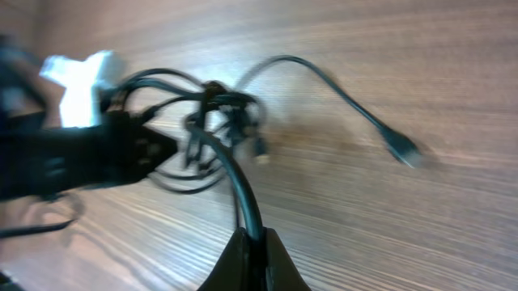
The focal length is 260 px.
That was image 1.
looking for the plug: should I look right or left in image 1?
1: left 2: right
2
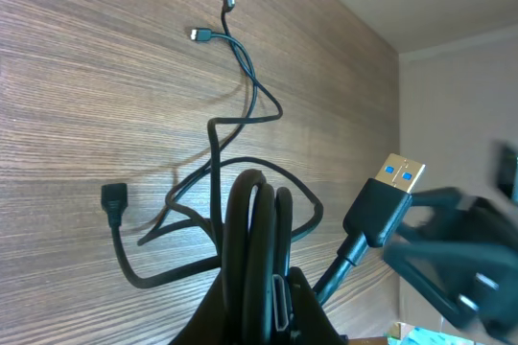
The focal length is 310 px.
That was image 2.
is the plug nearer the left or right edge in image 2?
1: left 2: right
1
